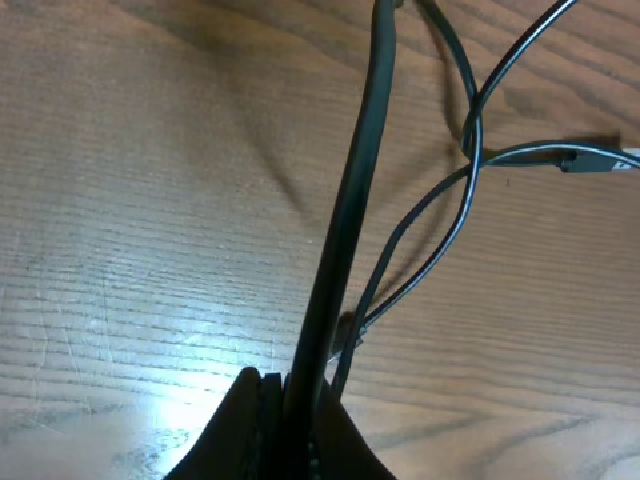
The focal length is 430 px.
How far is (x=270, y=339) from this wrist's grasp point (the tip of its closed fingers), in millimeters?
139

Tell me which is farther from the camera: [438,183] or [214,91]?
[438,183]

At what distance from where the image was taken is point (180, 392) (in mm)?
224

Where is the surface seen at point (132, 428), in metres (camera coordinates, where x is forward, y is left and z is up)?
(0.220, 0.099, -0.100)

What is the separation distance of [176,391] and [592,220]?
0.261m

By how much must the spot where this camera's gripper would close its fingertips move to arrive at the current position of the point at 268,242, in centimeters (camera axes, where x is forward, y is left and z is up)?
(12.5, 1.7, 3.3)

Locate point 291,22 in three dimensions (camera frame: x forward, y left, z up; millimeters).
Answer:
(201, 14, 102)

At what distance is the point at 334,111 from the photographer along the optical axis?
21.6 centimetres

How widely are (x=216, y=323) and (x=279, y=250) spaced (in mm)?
50

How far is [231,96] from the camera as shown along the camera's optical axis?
0.657ft

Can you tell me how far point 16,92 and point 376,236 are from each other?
18.3 cm

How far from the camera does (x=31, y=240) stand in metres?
0.188

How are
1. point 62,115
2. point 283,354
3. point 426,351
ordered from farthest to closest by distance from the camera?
1. point 426,351
2. point 283,354
3. point 62,115

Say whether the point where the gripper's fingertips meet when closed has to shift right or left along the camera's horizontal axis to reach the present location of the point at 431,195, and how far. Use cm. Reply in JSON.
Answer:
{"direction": "right", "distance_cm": 6.8}

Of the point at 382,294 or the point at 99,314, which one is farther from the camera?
the point at 382,294

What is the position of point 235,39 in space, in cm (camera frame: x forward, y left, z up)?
(19.6, 3.9, 9.2)

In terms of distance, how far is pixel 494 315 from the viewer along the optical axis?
268mm

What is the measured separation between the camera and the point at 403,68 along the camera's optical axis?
221 millimetres

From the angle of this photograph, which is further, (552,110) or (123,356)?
(552,110)

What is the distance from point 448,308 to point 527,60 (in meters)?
0.141

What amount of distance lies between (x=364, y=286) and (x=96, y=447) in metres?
0.166

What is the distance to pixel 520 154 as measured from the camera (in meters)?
0.249

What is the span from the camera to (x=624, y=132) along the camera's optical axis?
0.266 metres

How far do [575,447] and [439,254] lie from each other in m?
0.184

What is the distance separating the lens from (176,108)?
195 mm

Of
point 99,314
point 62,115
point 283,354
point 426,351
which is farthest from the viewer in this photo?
point 426,351

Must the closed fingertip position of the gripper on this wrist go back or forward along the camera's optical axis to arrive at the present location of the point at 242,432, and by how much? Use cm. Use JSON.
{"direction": "back", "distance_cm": 3.0}
